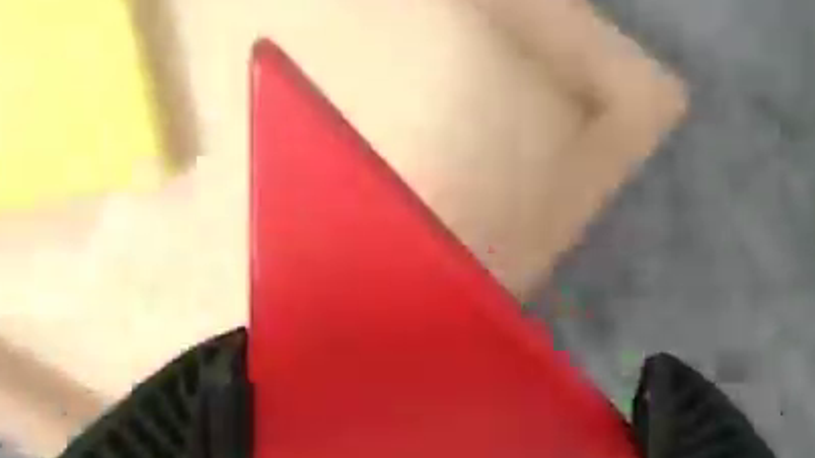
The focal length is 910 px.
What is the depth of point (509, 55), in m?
0.158
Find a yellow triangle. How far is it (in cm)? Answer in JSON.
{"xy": [1, 94], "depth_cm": 14.8}
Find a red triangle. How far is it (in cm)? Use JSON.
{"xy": [428, 434], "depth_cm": 11.8}
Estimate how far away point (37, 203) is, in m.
0.154
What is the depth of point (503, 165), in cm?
16.3
